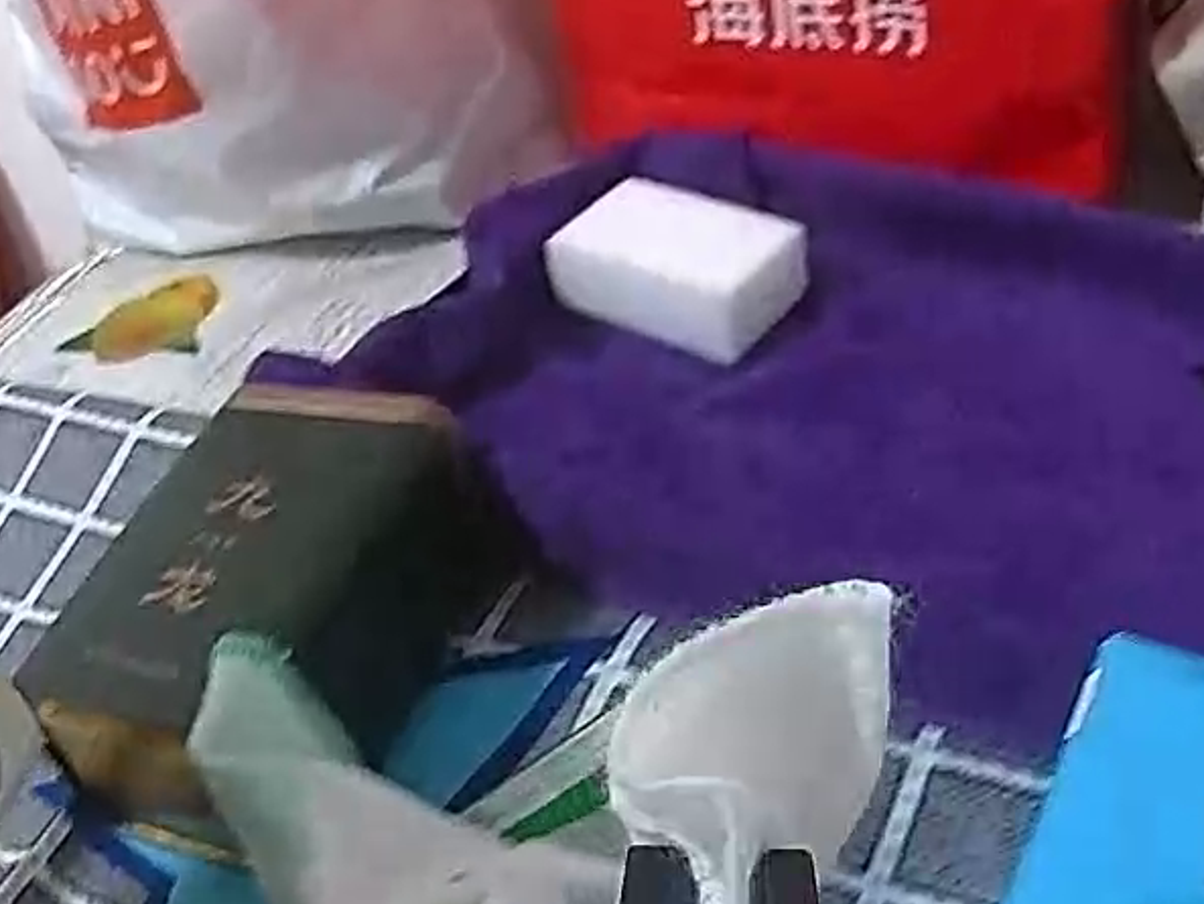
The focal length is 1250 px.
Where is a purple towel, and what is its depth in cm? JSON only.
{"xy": [997, 425], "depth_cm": 38.9}
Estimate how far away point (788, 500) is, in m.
0.369
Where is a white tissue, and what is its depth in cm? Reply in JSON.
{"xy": [754, 689], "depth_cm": 14.5}
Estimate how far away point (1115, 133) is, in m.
0.441
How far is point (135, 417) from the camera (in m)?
0.421
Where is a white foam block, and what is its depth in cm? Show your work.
Position in the image: (683, 263)
Opposite edges: (559, 228), (792, 306)
Size in the image = √((792 - 559)² + (306 - 228)²) = 246 px
Actual size ≈ 9.0 cm
Depth = focal length × actual size / size in the image = 1250 × 9.0 / 246 = 45.7 cm
